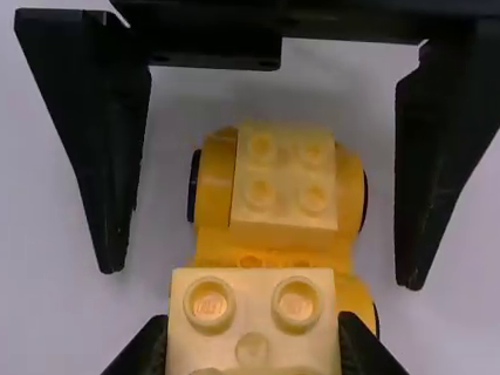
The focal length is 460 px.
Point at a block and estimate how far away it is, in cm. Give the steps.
Pixel: (253, 354)
Edges: (166, 358), (338, 358)
Apparent size = 338 - 166 = 172 px
Physical size ≈ 3.2 cm
Distance from the camera = focal length * physical size / apparent size = 460 * 3.2 / 172 = 8.6 cm
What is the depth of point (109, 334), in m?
0.15
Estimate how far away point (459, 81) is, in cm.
11.7
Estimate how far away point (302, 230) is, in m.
0.14
